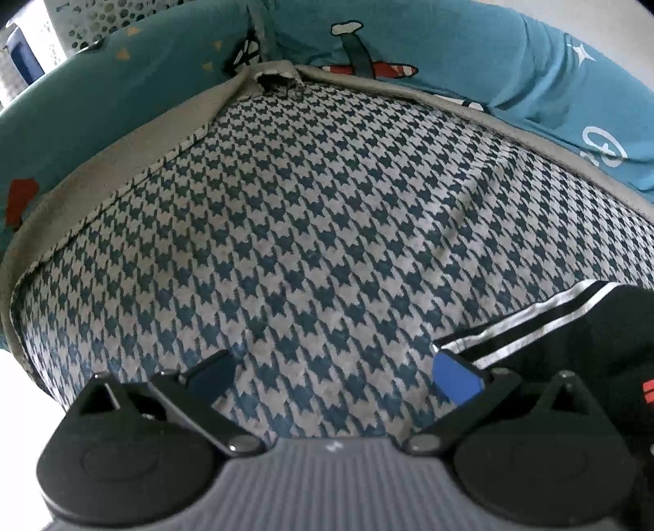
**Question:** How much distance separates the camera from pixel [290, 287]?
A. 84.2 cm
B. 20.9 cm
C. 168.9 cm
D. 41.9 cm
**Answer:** B. 20.9 cm

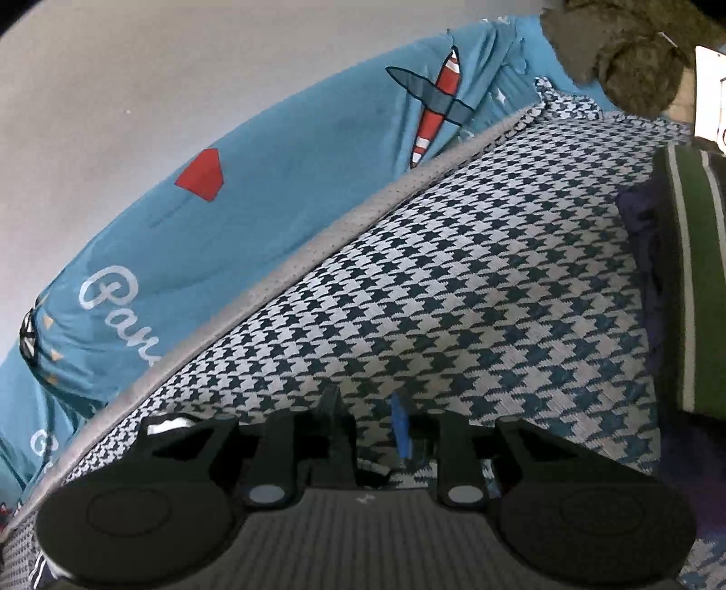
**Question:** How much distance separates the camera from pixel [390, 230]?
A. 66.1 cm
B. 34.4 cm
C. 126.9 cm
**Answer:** B. 34.4 cm

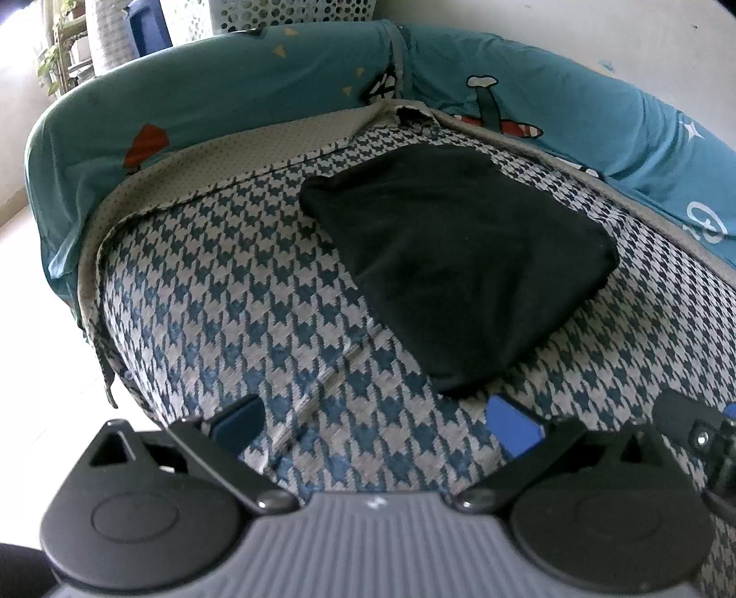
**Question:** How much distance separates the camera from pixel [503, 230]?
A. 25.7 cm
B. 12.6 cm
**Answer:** A. 25.7 cm

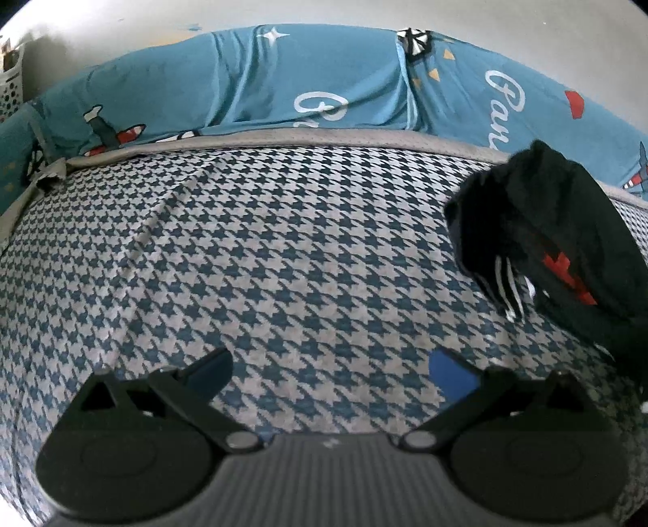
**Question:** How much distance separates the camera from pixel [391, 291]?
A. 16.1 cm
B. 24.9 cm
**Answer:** B. 24.9 cm

